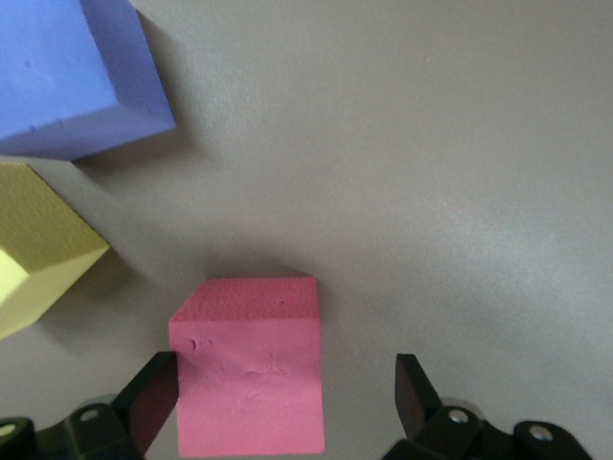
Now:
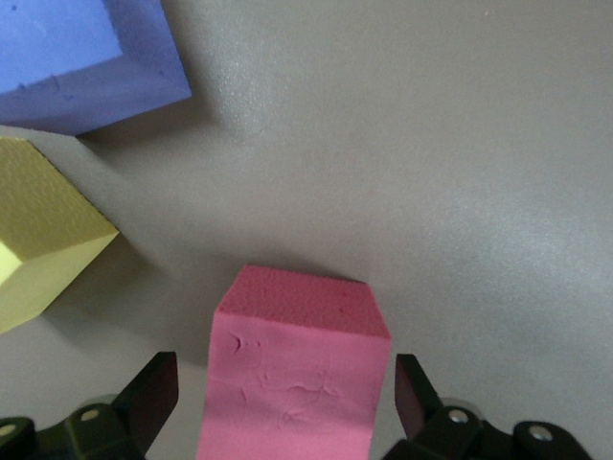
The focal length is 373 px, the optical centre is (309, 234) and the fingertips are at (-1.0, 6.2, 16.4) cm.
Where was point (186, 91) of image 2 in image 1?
[170, 124]
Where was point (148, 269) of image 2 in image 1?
[136, 279]
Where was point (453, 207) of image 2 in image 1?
[405, 223]
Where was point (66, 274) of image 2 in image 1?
[62, 284]
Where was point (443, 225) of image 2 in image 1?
[397, 239]
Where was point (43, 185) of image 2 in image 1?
[42, 205]
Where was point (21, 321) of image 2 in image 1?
[19, 327]
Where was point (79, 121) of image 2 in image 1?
[76, 150]
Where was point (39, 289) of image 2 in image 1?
[37, 299]
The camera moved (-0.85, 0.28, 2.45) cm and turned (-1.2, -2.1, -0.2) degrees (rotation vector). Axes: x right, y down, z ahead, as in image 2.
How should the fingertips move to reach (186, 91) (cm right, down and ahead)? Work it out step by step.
Same point in image 1: (170, 124)
Lens distortion: small
With the camera's turn undone = (170, 124) rotated by (1.2, 2.1, 0.2) degrees = (185, 116)
Parallax in y = 116 - 91 = 25 px
Pixels from centre = 116 - 234 = -118 px
Depth = (focal length × move down - pixels from centre × move ahead) / parallax = (373 × 0.28 - (-118) × 2.45) / 25 = (104.44 - (-289.1)) / 25 = 393.54 / 25 = 15.7 cm
Right of the camera = (x - centre x) × depth / focal length = (186 - 309) × 15.7 / 373 = -5.2 cm
Down from the camera = (y - centre y) × depth / focal length = (91 - 234) × 15.7 / 373 = -6.0 cm
Offset = (right, down, depth) - fingertips = (-5.2, -6.0, 15.7) - (-1.0, 6.2, 16.4) = (-4.2, -12.2, -0.7) cm
Between the fingers? no
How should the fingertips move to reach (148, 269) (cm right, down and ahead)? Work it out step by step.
Same point in image 1: (136, 279)
Lens distortion: small
With the camera's turn undone = (136, 279) rotated by (1.2, 2.1, 0.2) degrees = (153, 270)
Parallax in x = 153 - 148 = 5 px, too small to triangulate
Depth ≈ 18.0 cm
Right of the camera = (x - centre x) × depth / focal length = (148 - 309) × 18.0 / 373 = -7.8 cm
Down from the camera = (y - centre y) × depth / focal length = (269 - 234) × 18.0 / 373 = 1.7 cm
Offset = (right, down, depth) - fingertips = (-7.8, 1.7, 18.0) - (-1.0, 6.2, 16.4) = (-6.8, -4.5, 1.6) cm
Between the fingers? no
